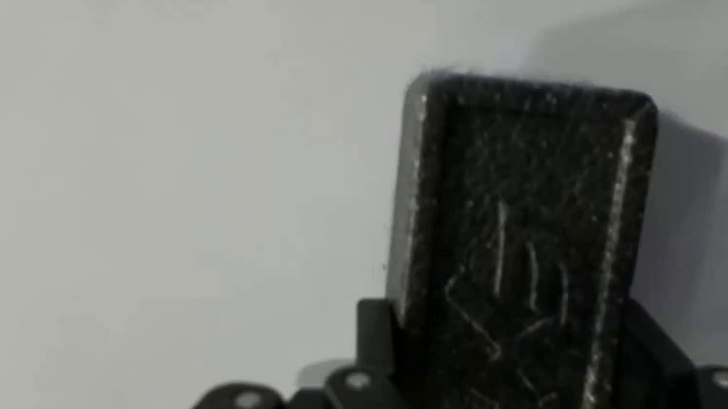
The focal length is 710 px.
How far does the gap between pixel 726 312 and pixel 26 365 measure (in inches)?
7.58

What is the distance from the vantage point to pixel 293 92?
0.19m

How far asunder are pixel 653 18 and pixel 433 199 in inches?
3.24

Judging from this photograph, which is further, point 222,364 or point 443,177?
point 222,364

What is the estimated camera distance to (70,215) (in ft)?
0.63

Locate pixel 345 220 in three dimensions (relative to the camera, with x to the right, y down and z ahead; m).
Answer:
(-0.005, 0.004, 0.190)

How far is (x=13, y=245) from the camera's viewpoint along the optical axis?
0.19 meters

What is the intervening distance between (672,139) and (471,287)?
7.5 centimetres

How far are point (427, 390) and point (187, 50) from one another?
0.11m

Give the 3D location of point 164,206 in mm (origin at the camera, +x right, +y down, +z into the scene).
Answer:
(-54, 1, 192)

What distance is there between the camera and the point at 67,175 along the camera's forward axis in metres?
0.19

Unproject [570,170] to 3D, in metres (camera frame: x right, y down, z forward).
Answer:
(0.042, -0.007, 0.148)

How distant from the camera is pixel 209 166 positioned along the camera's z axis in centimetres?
19.1

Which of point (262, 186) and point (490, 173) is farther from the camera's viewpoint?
point (262, 186)

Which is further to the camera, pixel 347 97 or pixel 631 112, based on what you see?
pixel 347 97

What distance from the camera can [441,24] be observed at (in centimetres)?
18.6

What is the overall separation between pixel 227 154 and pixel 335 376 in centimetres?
8.5

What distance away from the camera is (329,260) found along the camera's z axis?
0.19m

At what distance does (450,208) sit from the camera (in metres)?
0.15

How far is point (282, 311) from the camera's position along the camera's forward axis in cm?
19.3

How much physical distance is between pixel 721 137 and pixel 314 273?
4.39 inches
